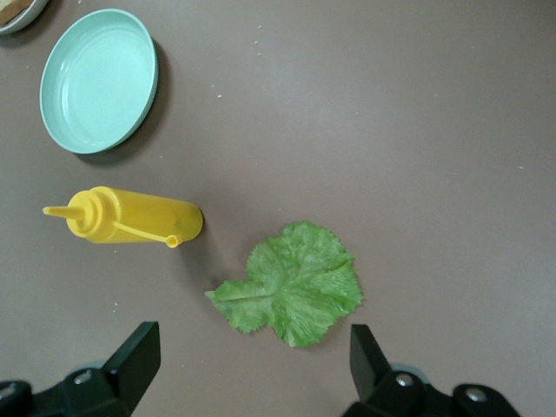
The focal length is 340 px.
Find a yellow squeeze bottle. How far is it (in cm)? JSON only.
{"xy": [102, 215], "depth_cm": 26.4}
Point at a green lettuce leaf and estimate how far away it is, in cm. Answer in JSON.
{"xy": [301, 286], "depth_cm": 34.4}
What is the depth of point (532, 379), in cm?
28.7
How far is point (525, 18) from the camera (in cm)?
31.6
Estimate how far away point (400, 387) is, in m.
0.101
